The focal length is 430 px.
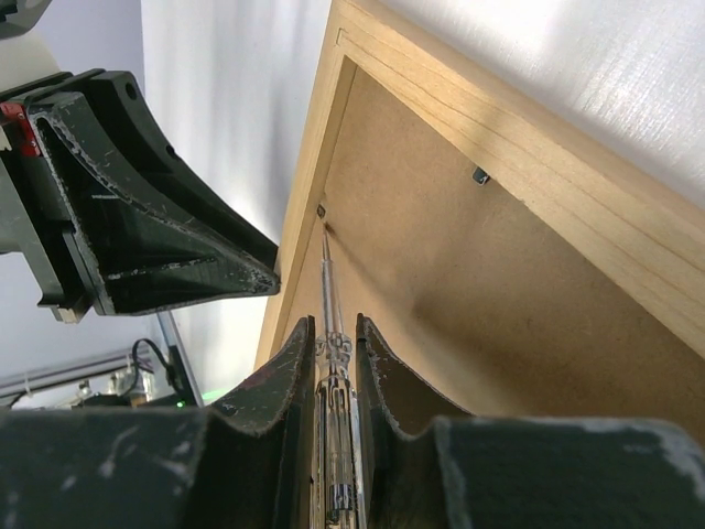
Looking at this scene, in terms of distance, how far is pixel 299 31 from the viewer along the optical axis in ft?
0.612

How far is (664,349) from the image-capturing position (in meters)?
0.085

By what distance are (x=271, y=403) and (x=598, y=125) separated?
3.46 inches

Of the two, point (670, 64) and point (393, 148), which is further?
point (393, 148)

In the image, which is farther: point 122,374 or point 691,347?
point 122,374

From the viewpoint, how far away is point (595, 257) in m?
0.090

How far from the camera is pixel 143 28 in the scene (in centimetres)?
44.4

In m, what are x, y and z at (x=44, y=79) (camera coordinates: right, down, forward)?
(-0.126, -0.077, 0.175)

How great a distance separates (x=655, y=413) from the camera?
0.089 m

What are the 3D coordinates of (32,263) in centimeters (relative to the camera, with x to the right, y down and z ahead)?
(-13.6, -0.2, 18.2)

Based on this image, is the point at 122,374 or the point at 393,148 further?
the point at 122,374

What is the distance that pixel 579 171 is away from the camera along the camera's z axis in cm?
8.8

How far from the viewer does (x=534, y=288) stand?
106 millimetres

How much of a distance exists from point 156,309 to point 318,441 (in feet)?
0.434

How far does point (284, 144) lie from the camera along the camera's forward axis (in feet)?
0.708

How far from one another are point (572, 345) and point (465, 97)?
0.066 meters

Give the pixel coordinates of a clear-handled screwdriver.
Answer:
(328, 287)

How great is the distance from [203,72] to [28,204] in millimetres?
180
